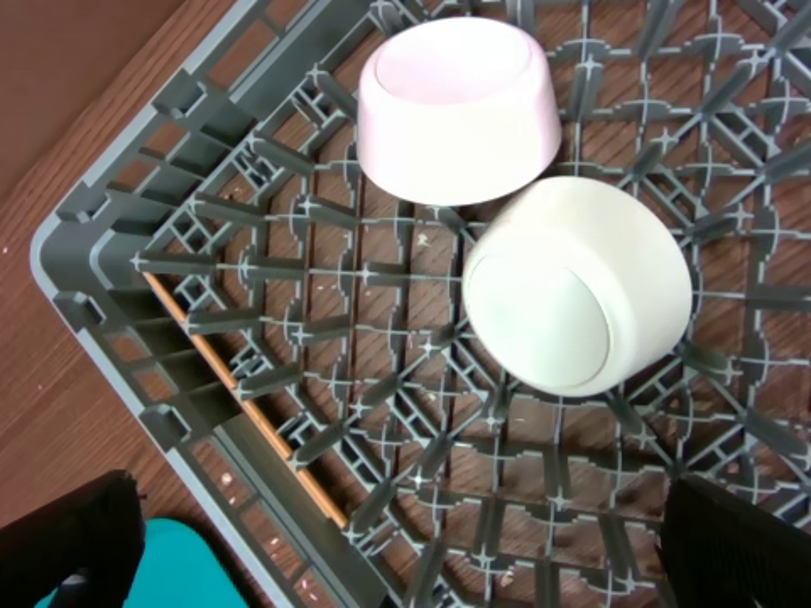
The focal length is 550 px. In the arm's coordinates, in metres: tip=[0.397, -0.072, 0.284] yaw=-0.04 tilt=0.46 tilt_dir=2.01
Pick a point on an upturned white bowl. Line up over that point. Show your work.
Upturned white bowl: at (575, 289)
Where the gripper would land: (486, 356)
Offset right in the picture ≈ 0.043 m
Offset up in the picture ≈ 0.037 m
Picture right, in the arm's axes = (cos(yaw), sin(yaw)) = (cos(-0.04), sin(-0.04)) = (0.999, -0.040)
Picture up, in the arm's axes = (-sin(yaw), cos(yaw)) = (0.040, 0.999)
Move = offset right × picture right + offset up × picture up = 0.043 × (0.999, -0.040) + 0.037 × (0.040, 0.999) = (0.044, 0.035) m
Goal = tip + move = (0.397, -0.072) + (0.044, 0.035) = (0.441, -0.037) m
Length of the move = √(0.044² + 0.035²) = 0.056 m
Lined up to begin with (within 0.02 m)? 0.056 ≥ 0.02, so no
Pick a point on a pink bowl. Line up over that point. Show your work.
Pink bowl: at (457, 110)
Where the gripper would land: (486, 356)
Offset right in the picture ≈ -0.013 m
Offset up in the picture ≈ 0.123 m
Picture right, in the arm's axes = (cos(yaw), sin(yaw)) = (cos(-0.04), sin(-0.04)) = (0.999, -0.040)
Picture up, in the arm's axes = (-sin(yaw), cos(yaw)) = (0.040, 0.999)
Move = offset right × picture right + offset up × picture up = -0.013 × (0.999, -0.040) + 0.123 × (0.040, 0.999) = (-0.008, 0.123) m
Goal = tip + move = (0.397, -0.072) + (-0.008, 0.123) = (0.389, 0.051) m
Length of the move = √((-0.008)² + 0.123²) = 0.123 m
Lined up to begin with (within 0.02 m)? 0.123 ≥ 0.02, so no
